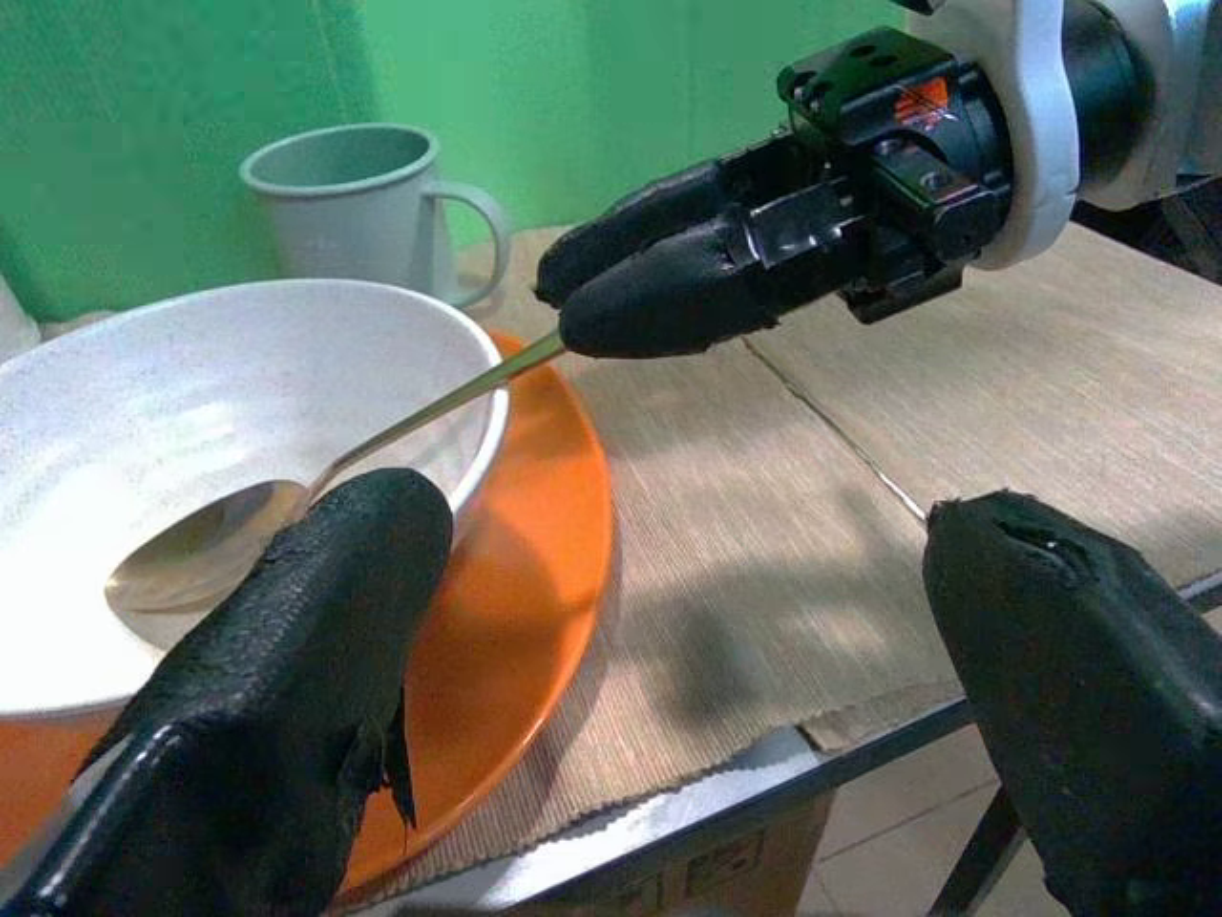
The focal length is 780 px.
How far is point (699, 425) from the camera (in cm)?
29.5
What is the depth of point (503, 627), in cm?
21.4
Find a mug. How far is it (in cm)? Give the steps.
Position in the image: (350, 191)
Edge pixels: (245, 182), (506, 229)
Size in the image = √((506 − 245)² + (229 − 182)²) = 265 px
Real size ≈ 10.3 cm
Distance = focal length × real size / size in the image = 780 × 10.3 / 265 = 30.3 cm
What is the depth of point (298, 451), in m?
0.250
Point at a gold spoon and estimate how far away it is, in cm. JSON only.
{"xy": [197, 562], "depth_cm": 22.5}
